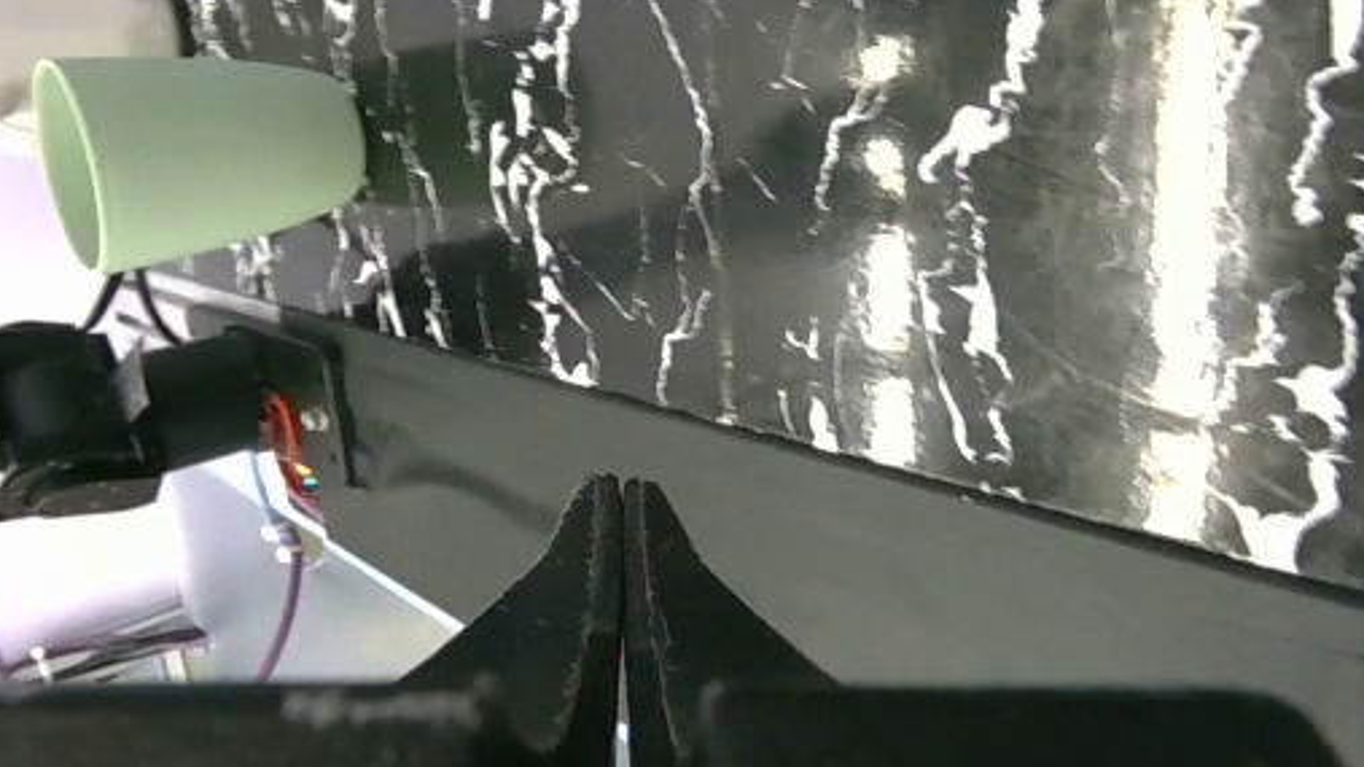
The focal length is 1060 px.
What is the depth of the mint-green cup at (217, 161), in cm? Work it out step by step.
True size ≈ 12.1 cm
Opposite edges: (43, 168), (363, 157)
Size in the image = sqrt((363 - 43)^2 + (168 - 157)^2) = 320 px
Distance from the camera = focal length * true size / size in the image = 1060 * 12.1 / 320 = 40.1 cm
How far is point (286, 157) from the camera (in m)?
0.397
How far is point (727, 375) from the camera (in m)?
0.292
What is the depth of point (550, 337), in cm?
35.4
